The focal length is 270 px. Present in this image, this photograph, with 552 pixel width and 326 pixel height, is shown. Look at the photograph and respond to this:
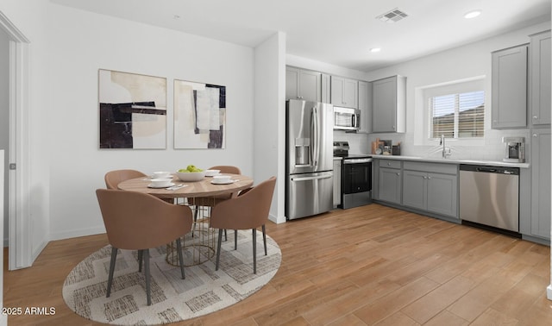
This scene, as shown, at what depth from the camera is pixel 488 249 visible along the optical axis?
3.03m

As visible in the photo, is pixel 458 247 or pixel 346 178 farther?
pixel 346 178

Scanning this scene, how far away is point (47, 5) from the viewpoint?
2.98 metres

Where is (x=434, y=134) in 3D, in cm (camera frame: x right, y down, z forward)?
(299, -55, 507)

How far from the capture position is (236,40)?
424 cm

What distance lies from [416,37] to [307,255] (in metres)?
3.65

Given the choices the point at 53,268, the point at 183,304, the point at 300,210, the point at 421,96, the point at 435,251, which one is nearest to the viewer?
the point at 183,304

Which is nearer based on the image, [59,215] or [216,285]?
[216,285]

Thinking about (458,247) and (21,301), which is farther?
(458,247)

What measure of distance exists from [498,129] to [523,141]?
364 mm

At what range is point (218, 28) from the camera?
3777 millimetres

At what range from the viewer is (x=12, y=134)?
2.45 metres

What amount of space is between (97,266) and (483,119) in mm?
5549

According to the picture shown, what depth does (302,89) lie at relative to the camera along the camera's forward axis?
462 cm

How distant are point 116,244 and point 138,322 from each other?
1.81 feet

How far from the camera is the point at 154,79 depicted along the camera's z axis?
3.68m

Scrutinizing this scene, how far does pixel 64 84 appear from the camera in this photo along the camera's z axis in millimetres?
3174

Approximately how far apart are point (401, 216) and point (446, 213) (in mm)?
633

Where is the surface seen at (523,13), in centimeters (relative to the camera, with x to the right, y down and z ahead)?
(306, -185, 333)

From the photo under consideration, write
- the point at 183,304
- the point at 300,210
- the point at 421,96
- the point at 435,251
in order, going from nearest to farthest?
1. the point at 183,304
2. the point at 435,251
3. the point at 300,210
4. the point at 421,96

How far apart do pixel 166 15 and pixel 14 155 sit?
2.28m

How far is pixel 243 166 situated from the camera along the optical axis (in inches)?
178

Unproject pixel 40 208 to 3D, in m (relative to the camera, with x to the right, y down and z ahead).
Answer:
(-2.52, 0.49, 2.88)
